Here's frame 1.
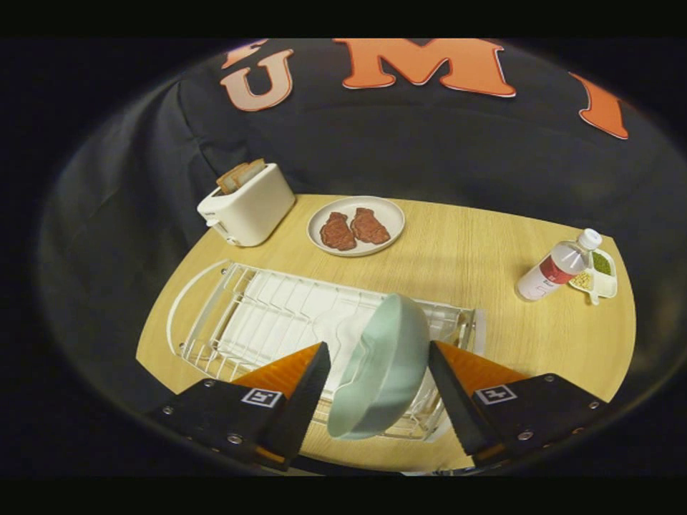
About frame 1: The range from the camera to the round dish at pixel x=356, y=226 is 45.7 cm.
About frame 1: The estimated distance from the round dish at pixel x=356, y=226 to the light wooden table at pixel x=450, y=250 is 18.8 cm.
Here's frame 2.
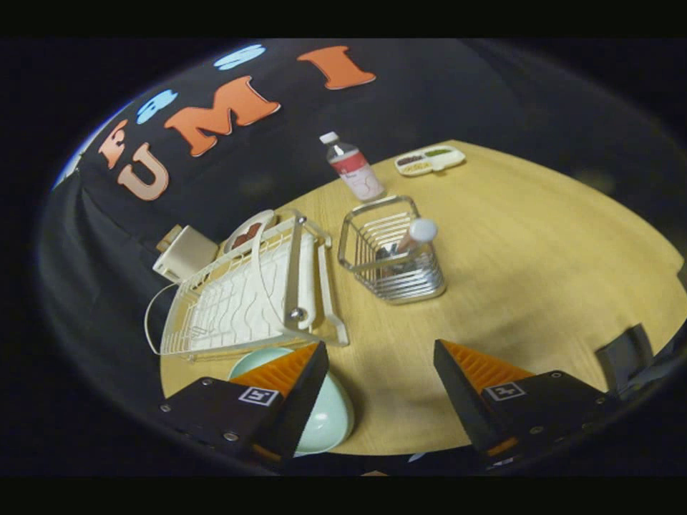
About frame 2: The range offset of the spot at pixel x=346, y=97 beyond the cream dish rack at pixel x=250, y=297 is 13.9 cm.
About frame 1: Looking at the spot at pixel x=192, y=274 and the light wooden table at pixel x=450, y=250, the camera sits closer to the light wooden table at pixel x=450, y=250.
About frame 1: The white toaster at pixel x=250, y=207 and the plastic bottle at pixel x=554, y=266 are 52.6 cm apart.
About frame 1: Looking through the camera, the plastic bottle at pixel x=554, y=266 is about 21.0 cm away.
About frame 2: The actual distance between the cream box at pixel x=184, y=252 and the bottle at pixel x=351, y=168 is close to 54.4 cm.
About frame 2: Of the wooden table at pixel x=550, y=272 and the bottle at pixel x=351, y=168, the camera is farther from the bottle.
